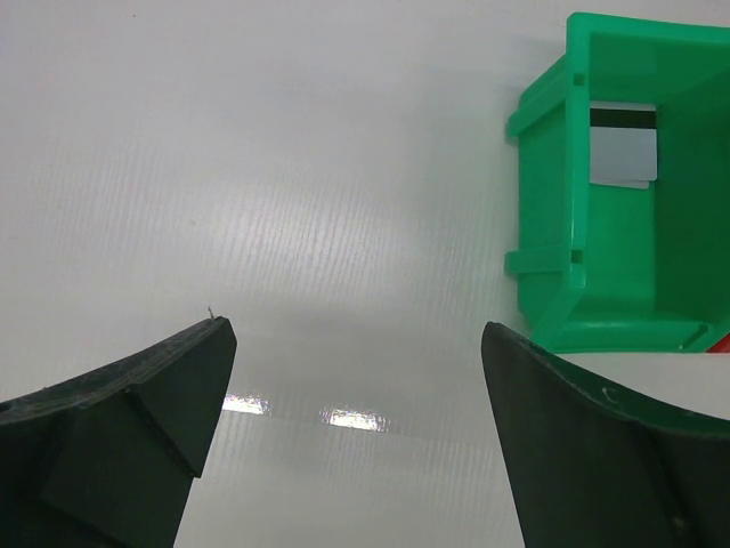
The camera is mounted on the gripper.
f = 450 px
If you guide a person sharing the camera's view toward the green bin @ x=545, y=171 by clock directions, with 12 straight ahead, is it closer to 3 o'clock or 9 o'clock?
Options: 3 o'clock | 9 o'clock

3 o'clock

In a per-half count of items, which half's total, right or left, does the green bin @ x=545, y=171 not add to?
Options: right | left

left

